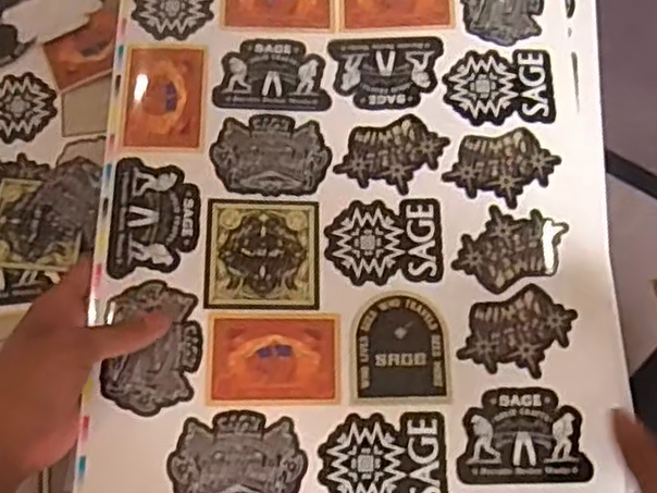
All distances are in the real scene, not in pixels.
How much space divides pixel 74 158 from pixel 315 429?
271 mm

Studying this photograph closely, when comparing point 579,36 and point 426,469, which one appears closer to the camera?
point 426,469

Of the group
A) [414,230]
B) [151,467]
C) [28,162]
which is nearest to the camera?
[151,467]

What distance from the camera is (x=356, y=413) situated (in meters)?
0.465

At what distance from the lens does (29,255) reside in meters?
0.535

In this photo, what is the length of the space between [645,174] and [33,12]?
0.481 m

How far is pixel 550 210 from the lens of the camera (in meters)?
0.490

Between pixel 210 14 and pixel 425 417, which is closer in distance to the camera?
pixel 425 417

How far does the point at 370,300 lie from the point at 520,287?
97mm

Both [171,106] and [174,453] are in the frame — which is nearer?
[174,453]

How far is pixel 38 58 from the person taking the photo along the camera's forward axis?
57.2 cm

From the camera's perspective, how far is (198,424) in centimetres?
45.6

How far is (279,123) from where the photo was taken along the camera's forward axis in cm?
51.2

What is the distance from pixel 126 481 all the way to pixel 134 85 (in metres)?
0.256

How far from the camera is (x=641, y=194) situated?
531 millimetres

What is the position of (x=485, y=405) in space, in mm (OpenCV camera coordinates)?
(97, 98, 463)

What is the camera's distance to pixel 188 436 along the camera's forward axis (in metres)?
0.453

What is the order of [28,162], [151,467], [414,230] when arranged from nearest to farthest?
[151,467], [414,230], [28,162]

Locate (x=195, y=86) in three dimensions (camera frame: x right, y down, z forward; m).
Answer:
(-0.092, -0.111, 0.513)

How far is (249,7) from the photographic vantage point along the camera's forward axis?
53.2 cm

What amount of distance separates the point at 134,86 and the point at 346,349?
22.9 cm

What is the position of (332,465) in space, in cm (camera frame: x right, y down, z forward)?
(0.3, 13.2, 45.6)
